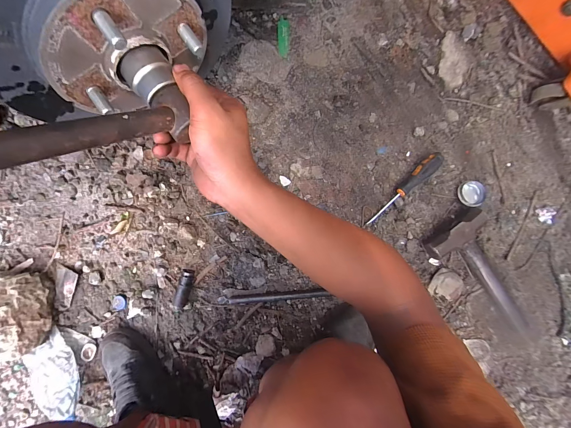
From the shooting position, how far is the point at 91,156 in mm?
582

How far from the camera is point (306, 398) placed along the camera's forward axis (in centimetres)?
17.5

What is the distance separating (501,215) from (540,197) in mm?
90

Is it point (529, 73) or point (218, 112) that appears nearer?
point (218, 112)

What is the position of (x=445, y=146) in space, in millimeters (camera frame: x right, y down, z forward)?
(331, -139, 551)

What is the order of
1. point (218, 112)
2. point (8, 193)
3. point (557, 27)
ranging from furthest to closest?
point (8, 193) → point (557, 27) → point (218, 112)

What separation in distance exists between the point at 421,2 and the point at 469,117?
249mm

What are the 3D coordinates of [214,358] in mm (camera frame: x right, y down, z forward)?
(-155, 313, 578)

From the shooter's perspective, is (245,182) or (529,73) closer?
(245,182)

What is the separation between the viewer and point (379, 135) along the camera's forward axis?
21.85 inches

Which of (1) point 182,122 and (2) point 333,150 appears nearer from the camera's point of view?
(1) point 182,122

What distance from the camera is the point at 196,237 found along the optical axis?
1.888ft

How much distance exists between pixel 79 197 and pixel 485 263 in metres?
0.866

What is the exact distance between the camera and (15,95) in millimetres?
223

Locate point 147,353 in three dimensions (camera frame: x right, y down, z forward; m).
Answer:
(-0.291, 0.293, 0.562)

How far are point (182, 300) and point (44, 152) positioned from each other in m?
0.469

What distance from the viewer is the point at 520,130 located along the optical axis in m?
0.549

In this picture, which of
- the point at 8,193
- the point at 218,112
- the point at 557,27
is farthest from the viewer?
the point at 8,193

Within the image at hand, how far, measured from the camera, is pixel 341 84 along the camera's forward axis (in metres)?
0.545

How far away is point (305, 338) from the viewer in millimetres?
571

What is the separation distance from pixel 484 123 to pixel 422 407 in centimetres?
56.8

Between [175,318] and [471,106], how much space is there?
2.529ft

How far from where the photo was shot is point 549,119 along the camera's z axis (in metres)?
0.548
